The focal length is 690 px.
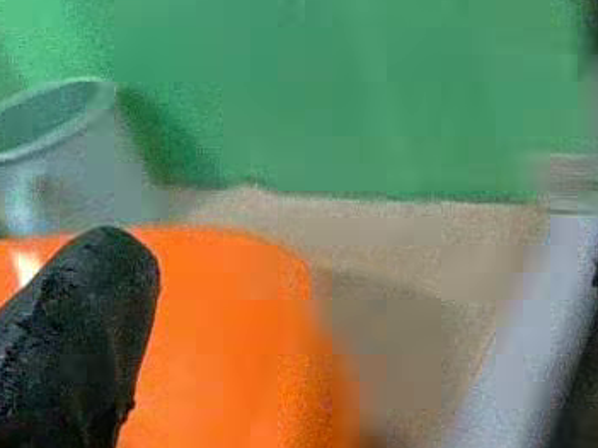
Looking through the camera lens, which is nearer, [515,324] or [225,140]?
[515,324]

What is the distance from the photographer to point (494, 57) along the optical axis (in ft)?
0.841

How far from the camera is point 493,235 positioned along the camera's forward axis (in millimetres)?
296

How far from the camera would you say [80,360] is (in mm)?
74

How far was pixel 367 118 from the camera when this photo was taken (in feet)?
1.001

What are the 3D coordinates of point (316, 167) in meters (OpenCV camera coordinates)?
(0.009, -0.028, 0.339)

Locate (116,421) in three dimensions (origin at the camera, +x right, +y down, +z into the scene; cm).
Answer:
(-2.1, 2.3, 8.1)

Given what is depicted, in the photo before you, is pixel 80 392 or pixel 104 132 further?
pixel 104 132

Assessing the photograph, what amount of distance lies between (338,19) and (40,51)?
0.205 m

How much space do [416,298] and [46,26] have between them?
10.01 inches

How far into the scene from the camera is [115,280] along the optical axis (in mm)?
85

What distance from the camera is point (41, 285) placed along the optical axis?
7.7 centimetres

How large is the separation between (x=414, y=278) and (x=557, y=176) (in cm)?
7.4

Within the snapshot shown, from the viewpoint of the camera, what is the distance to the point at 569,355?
0.243 metres

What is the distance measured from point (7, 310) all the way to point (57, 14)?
1.118 ft

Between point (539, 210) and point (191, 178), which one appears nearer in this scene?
point (539, 210)

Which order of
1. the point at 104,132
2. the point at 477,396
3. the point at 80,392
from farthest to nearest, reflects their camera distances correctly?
the point at 104,132 > the point at 477,396 > the point at 80,392

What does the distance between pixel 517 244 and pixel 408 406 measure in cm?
8.8

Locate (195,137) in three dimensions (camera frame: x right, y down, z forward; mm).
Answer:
(-55, -47, 372)

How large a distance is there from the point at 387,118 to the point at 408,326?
9.0 centimetres

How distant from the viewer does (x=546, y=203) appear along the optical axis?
0.945ft

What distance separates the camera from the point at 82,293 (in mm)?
78

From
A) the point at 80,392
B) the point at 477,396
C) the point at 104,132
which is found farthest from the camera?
the point at 104,132
